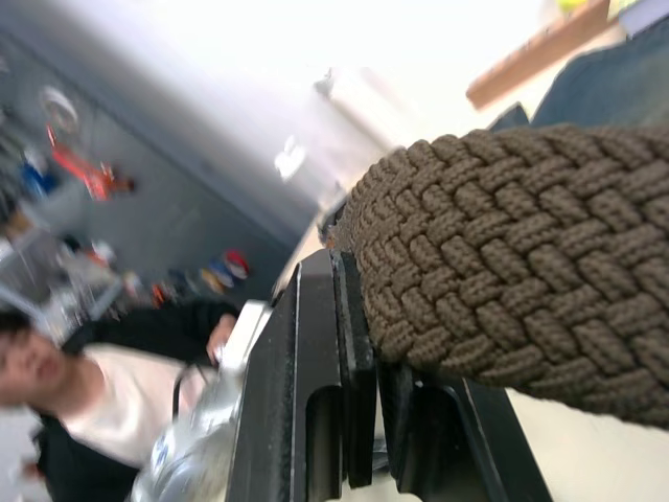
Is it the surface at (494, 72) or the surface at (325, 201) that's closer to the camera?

Of the surface at (494, 72) and the surface at (325, 201), the one in front from the camera's view is the surface at (494, 72).

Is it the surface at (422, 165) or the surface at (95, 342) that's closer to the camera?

Of the surface at (422, 165) and the surface at (95, 342), the one in front from the camera's view is the surface at (422, 165).

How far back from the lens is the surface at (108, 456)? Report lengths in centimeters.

From the lens, the surface at (108, 456) is about 85cm away.

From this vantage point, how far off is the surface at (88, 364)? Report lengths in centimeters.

The distance from the camera to the surface at (88, 364) is 86cm.

